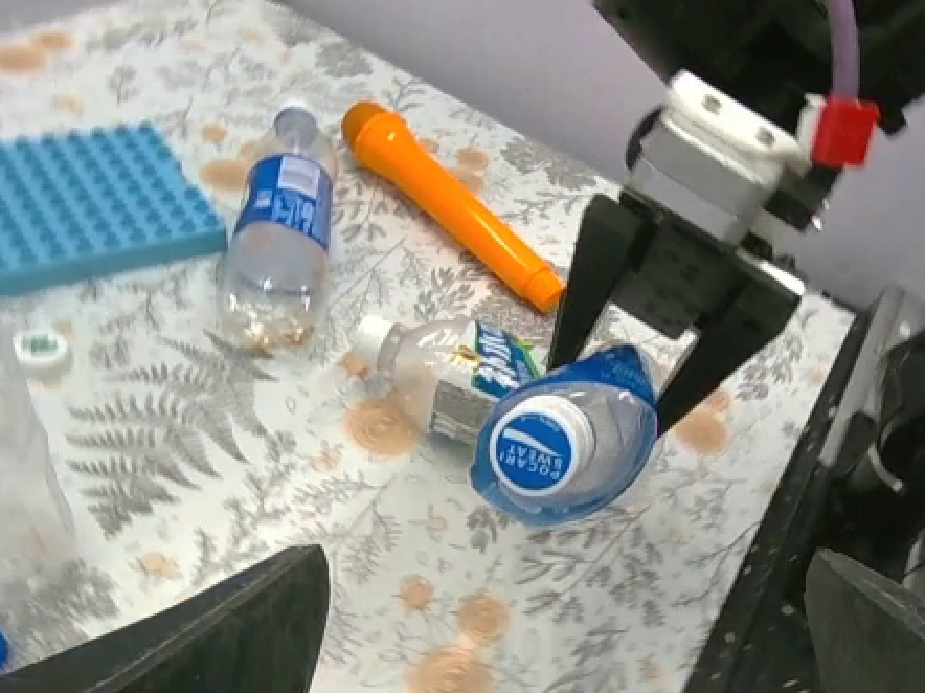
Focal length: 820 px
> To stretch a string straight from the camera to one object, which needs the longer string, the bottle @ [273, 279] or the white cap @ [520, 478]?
The bottle.
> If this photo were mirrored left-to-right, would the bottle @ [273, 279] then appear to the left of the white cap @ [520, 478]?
No.
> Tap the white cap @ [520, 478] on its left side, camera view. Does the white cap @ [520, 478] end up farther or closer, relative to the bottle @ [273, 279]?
Farther.
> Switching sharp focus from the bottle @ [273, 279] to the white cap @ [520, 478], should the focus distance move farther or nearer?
Nearer.
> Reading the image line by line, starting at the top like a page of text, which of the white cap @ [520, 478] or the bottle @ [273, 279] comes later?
The white cap.
